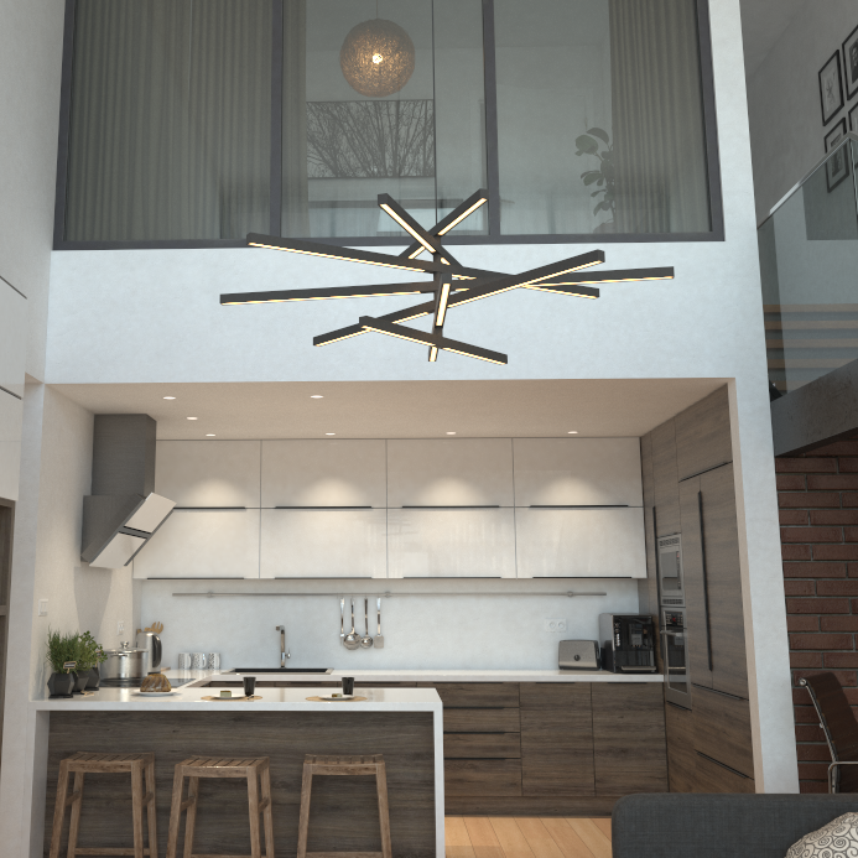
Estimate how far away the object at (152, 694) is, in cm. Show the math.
Endpoints: (130, 693), (180, 693)
Actual size ≈ 25.7 cm
Size in pixels = 180 - 130 = 50 px
Focal length ≈ 1100 px
Depth = focal length · actual size / size in pixels = 1100 · 25.7 / 50 = 565.4 cm
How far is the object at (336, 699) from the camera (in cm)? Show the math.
Endpoints: (306, 699), (367, 698)
Actual size ≈ 29.8 cm
Size in pixels = √((367 - 306)² + (699 - 698)²) = 61 px
Depth = focal length · actual size / size in pixels = 1100 · 29.8 / 61 = 537.4 cm
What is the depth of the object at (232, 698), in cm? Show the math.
Endpoints: (202, 697), (262, 697)
Actual size ≈ 29.9 cm
Size in pixels = 262 - 202 = 60 px
Depth = focal length · actual size / size in pixels = 1100 · 29.9 / 60 = 548.2 cm
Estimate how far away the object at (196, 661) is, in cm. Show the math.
Endpoints: (177, 661), (220, 661)
Actual size ≈ 29.5 cm
Size in pixels = 220 - 177 = 43 px
Depth = focal length · actual size / size in pixels = 1100 · 29.5 / 43 = 754.7 cm
